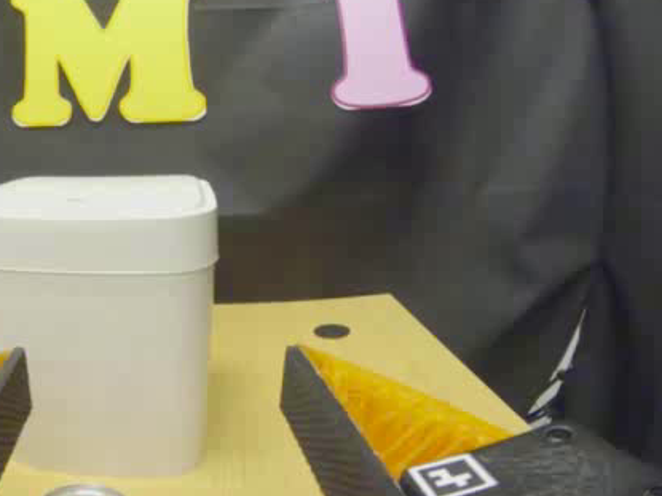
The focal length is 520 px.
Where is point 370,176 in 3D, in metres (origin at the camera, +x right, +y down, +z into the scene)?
(0.067, -0.130, 0.835)

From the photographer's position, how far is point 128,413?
1.298 ft

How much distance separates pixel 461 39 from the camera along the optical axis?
0.779 metres

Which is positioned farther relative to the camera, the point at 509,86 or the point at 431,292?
the point at 431,292

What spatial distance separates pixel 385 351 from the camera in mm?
725

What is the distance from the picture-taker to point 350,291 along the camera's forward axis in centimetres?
91.5

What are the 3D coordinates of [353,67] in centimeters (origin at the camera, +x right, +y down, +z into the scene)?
(4.7, -31.7, 76.8)

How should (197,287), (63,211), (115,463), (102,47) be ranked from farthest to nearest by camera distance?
(102,47) → (115,463) → (197,287) → (63,211)

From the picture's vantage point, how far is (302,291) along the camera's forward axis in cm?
90.1

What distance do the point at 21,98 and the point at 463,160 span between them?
2.571 ft

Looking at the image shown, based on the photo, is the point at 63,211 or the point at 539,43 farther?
the point at 539,43

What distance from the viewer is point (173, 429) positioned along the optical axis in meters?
0.415

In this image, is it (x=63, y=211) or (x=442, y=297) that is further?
(x=442, y=297)

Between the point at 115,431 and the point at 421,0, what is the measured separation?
0.804m

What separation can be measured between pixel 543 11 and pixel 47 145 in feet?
3.074

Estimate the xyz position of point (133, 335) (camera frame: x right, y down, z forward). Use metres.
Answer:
(-0.144, 0.081, 0.365)

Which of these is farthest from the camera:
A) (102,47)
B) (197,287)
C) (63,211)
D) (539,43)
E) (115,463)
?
(539,43)

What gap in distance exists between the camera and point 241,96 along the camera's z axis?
78.1 cm

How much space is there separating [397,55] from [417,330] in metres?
0.488

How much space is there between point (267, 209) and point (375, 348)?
0.312 metres

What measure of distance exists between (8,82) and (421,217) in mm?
780

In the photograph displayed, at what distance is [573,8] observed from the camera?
2.540 feet

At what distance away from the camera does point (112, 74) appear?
74.0 centimetres
